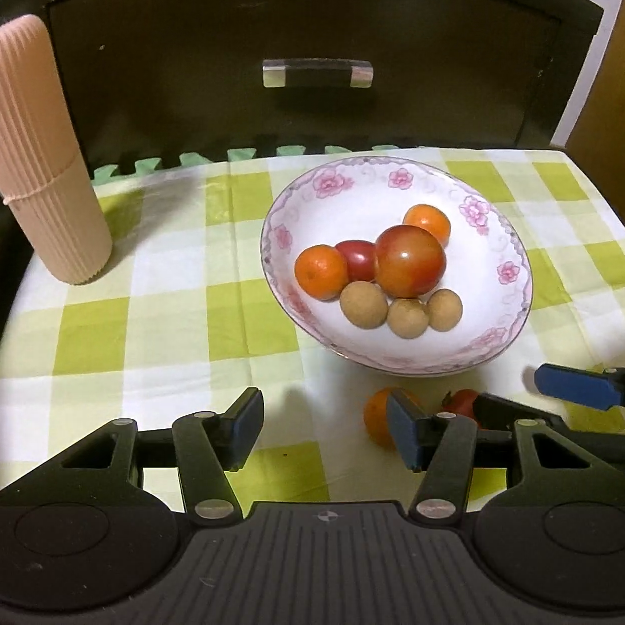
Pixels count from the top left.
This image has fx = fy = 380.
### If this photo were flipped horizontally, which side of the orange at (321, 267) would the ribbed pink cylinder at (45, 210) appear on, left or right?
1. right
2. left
1

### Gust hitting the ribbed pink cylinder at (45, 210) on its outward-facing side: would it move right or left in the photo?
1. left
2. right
2

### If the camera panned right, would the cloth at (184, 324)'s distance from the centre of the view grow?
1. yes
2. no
1

